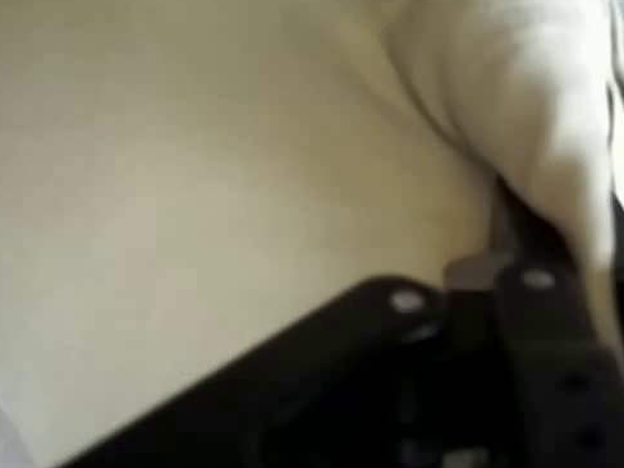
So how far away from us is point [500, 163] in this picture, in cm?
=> 13.5 centimeters
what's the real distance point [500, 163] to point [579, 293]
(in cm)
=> 2.2 centimeters
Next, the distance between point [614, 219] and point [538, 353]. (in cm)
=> 5.1 centimeters
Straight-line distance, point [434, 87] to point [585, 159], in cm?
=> 2.5 centimeters
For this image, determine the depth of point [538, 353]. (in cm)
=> 10.3 centimeters
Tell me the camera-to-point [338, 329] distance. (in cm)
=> 11.6 centimeters
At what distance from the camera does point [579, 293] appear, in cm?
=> 12.6 centimeters
